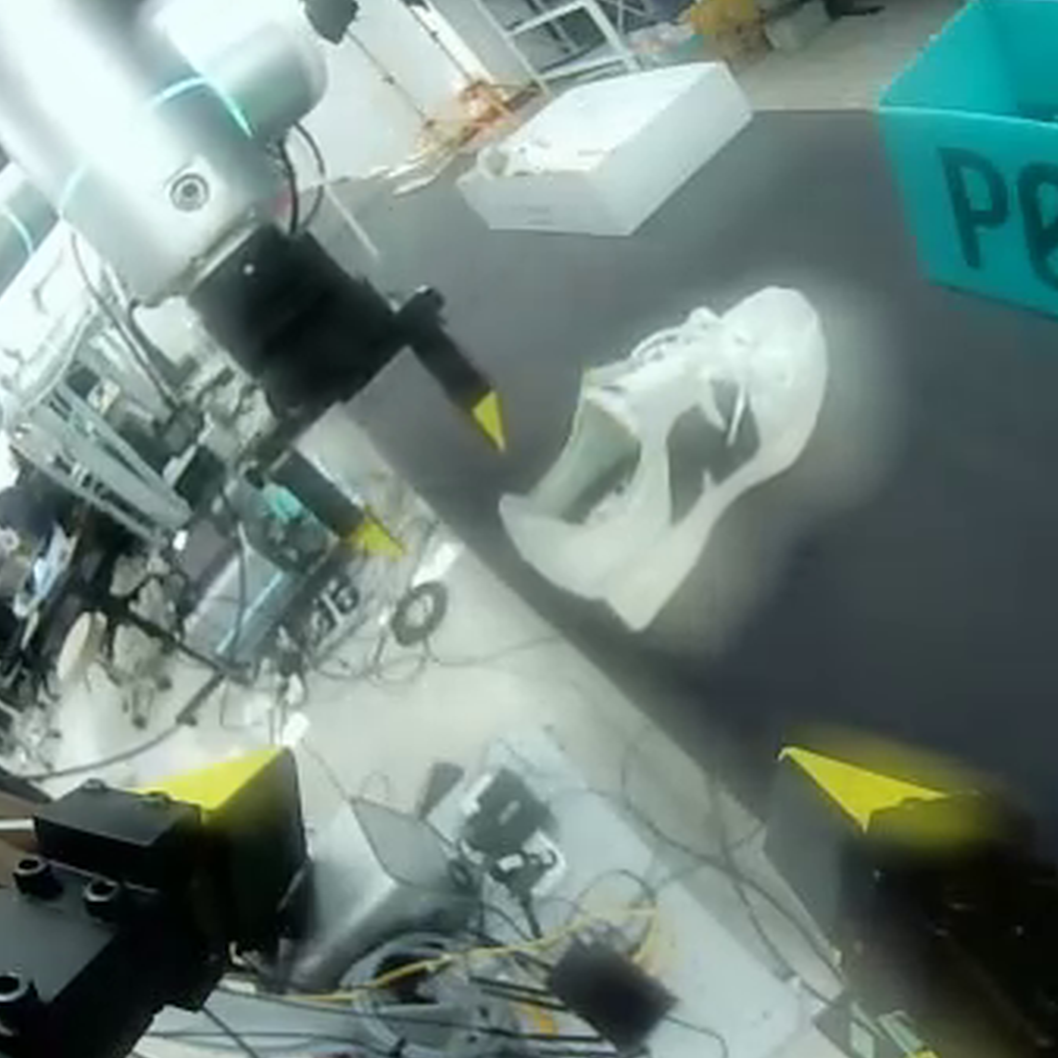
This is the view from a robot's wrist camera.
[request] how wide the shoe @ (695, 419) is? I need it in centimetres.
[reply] 12.2 cm
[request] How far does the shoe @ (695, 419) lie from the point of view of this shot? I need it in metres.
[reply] 0.400 m
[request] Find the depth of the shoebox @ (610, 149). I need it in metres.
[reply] 0.699 m
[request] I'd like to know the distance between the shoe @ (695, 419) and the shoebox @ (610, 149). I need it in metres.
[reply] 0.482 m
